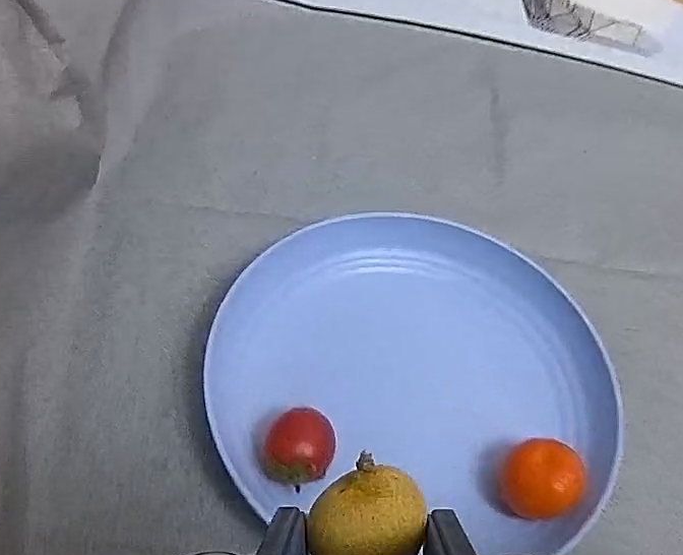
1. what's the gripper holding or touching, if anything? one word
fruit
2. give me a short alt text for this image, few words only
Gripper and fruit over a blue plate
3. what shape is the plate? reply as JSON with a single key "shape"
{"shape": "round"}
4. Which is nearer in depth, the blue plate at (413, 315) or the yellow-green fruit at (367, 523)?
The yellow-green fruit is nearer the lens.
